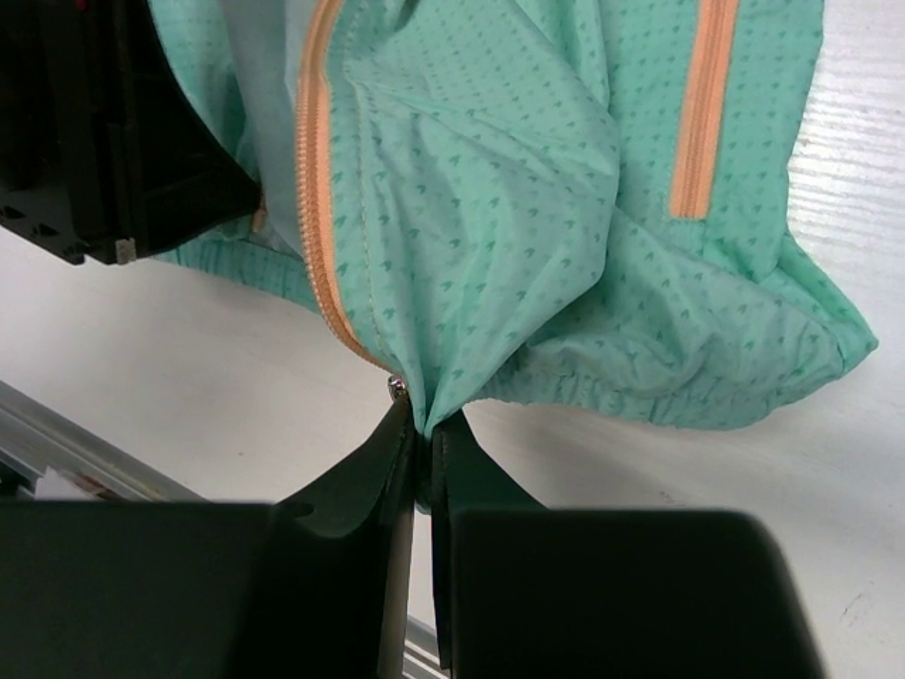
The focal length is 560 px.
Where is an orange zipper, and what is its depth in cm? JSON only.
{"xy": [709, 74], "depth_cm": 18.4}
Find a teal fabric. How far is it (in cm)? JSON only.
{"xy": [516, 265], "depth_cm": 13.5}
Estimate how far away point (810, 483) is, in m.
0.190
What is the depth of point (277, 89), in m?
0.228
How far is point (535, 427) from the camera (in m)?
0.228
